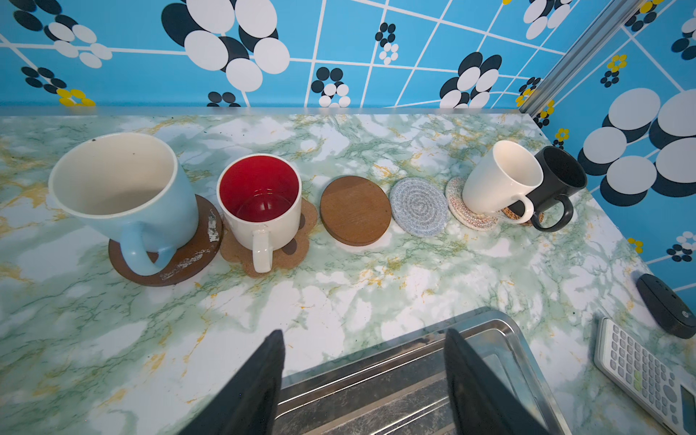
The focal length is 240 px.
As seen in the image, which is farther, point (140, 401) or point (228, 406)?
point (140, 401)

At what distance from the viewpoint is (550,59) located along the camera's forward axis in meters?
0.597

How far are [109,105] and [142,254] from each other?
0.362 m

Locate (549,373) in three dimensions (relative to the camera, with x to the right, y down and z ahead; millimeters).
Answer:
(254, 214, 327)

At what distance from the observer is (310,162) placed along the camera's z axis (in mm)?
409

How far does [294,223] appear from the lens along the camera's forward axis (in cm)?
29.2

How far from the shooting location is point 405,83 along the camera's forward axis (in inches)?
20.82

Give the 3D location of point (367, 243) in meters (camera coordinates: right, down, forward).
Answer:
(0.012, 0.053, 0.352)

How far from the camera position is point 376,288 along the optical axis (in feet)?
1.082

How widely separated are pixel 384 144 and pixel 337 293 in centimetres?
27.7

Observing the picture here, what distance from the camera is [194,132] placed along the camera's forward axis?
15.15 inches

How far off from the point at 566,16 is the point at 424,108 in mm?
326

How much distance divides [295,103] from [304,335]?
0.396m

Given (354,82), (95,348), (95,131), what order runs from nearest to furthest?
(95,348)
(95,131)
(354,82)

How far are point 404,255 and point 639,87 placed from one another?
0.615 metres

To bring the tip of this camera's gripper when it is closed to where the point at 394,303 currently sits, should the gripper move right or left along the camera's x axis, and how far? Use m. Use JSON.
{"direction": "right", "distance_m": 0.046}

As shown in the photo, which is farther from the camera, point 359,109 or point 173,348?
point 359,109

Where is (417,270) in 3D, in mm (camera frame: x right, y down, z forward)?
(85, 91, 357)

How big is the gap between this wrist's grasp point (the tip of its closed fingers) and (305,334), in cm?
22.1

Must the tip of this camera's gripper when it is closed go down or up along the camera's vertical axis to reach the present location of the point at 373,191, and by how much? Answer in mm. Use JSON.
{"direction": "up", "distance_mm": 69}

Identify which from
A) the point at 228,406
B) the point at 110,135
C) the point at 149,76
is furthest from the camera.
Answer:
the point at 149,76

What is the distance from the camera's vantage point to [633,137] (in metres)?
0.526

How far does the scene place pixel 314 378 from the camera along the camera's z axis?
0.851 feet

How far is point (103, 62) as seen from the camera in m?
0.347

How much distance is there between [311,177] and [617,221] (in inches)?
27.61

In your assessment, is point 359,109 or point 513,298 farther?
point 359,109

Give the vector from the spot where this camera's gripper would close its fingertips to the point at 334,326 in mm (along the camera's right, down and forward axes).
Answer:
(-31, 89, 201)
